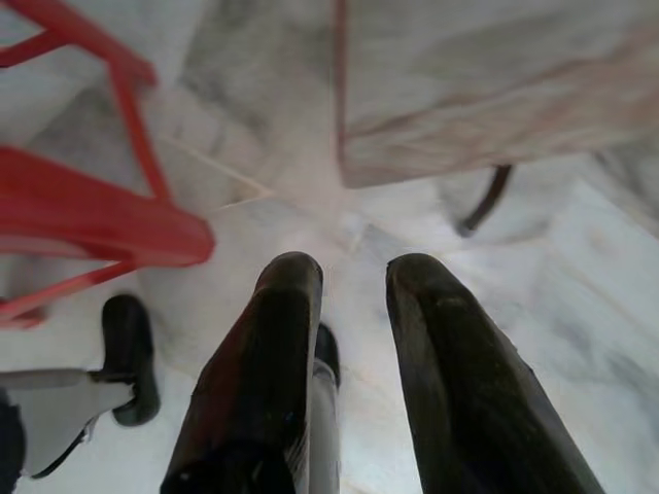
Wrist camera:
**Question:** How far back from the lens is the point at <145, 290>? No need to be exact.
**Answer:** 0.64 meters.

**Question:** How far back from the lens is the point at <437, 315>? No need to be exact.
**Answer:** 0.07 meters.

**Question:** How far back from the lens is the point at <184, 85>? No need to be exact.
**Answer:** 0.65 meters.

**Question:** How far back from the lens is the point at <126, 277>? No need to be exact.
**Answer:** 0.64 meters.

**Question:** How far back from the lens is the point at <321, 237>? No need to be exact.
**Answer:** 0.65 meters.

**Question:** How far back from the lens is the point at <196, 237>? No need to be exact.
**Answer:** 0.60 meters.

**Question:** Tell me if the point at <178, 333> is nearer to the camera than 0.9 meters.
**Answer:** Yes.

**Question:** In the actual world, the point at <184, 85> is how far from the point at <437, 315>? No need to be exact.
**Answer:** 0.68 meters.

